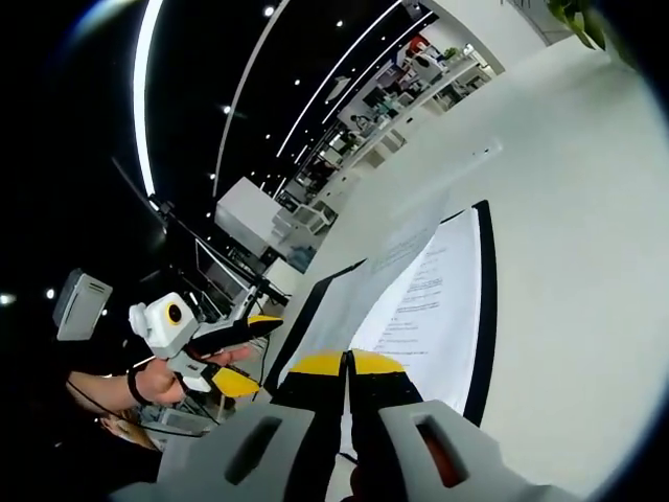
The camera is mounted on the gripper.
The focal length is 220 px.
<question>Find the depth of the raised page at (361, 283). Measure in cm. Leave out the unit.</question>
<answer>38</answer>
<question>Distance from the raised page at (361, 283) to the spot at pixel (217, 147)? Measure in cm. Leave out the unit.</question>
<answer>411</answer>
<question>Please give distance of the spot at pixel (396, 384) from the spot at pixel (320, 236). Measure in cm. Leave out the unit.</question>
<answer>372</answer>
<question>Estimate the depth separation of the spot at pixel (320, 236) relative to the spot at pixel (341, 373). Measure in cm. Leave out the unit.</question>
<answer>367</answer>
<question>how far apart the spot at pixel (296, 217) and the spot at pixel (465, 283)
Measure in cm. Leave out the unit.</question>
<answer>363</answer>
